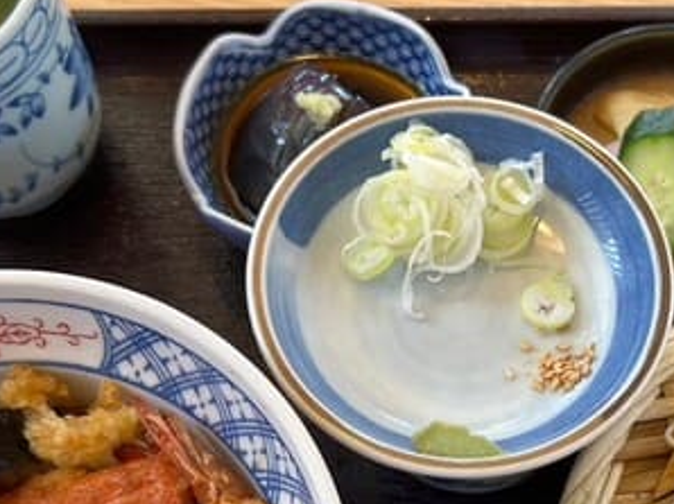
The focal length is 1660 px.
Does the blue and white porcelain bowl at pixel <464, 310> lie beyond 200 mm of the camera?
yes

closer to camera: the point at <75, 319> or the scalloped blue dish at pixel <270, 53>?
The point at <75, 319> is nearer the lens.

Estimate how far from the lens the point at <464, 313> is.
463 mm or so.

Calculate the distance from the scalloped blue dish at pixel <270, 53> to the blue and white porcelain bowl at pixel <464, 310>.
I'd say 103 mm.

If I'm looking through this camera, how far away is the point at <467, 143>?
Roughly 459 mm from the viewpoint.

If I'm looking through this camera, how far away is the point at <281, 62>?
Approximately 497 mm.

